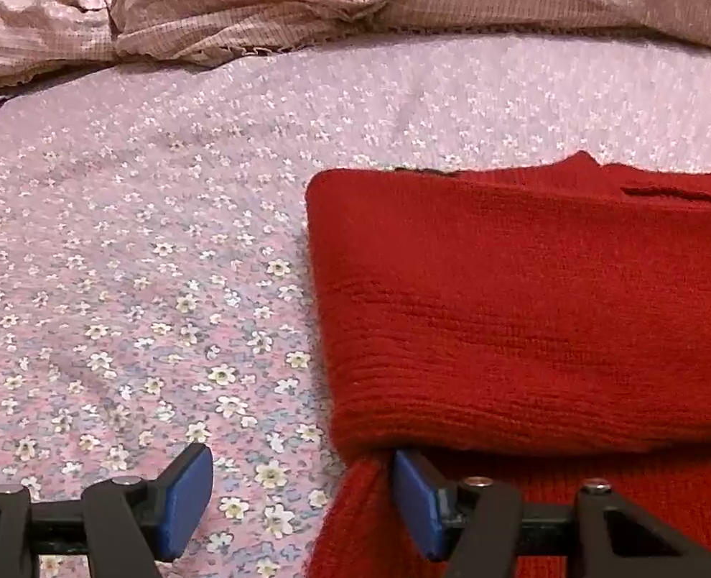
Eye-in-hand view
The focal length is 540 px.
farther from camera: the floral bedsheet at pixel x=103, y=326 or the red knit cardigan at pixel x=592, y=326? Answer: floral bedsheet
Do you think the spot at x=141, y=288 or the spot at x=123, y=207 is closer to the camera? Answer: spot at x=141, y=288
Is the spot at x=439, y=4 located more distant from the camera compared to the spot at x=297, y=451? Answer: Yes
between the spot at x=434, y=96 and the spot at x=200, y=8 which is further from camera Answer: spot at x=200, y=8
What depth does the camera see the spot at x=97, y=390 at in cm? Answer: 20.7
